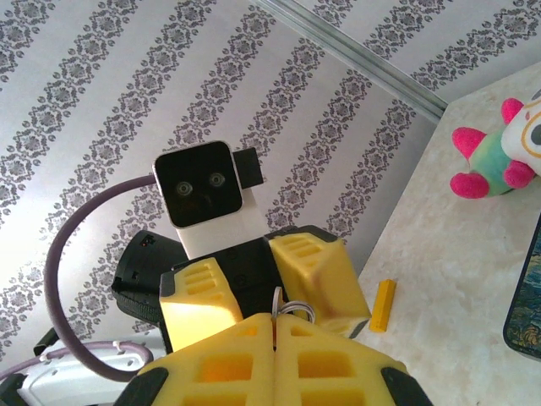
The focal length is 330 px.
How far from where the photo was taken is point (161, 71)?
731 millimetres

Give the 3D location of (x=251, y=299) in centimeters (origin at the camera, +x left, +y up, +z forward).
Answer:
(1.0, -5.1, 18.0)

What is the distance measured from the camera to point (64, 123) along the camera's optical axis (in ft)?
2.292

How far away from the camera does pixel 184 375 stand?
0.062m

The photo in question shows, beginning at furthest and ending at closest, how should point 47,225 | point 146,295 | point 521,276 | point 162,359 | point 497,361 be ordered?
1. point 47,225
2. point 497,361
3. point 521,276
4. point 146,295
5. point 162,359

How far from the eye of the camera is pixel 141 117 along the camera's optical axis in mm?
724

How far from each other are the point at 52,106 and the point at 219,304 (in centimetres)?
77.5

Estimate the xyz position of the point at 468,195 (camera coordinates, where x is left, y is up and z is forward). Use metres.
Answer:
(-0.268, 0.015, 0.447)

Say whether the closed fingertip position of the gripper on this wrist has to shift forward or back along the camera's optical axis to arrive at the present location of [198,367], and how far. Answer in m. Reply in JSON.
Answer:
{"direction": "back", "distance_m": 0.027}

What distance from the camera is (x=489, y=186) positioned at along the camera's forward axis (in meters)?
0.442

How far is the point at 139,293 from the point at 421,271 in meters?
0.453

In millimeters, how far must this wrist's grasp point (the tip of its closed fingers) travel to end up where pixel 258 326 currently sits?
13

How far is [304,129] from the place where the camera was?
0.779 meters

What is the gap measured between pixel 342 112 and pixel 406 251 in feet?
1.202

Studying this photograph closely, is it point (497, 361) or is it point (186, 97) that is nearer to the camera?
point (497, 361)

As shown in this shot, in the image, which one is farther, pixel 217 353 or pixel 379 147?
pixel 379 147

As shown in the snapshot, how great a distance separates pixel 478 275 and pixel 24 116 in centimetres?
87.1

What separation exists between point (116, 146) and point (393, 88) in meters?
0.655

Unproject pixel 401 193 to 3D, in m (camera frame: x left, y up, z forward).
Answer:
(-0.320, 0.033, 0.813)

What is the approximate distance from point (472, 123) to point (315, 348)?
697 millimetres

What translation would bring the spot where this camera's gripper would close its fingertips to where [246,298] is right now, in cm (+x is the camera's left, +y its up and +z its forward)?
(1.4, -1.4, 8.7)

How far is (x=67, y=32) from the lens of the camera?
702 mm

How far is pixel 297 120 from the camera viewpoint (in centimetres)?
77.6

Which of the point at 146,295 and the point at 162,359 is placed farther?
the point at 146,295

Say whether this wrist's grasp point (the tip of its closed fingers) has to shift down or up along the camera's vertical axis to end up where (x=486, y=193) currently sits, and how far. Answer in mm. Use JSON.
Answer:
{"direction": "up", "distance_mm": 53}

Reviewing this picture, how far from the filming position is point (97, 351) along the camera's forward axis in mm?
334

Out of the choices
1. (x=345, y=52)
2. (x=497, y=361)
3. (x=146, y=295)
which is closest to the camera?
(x=146, y=295)
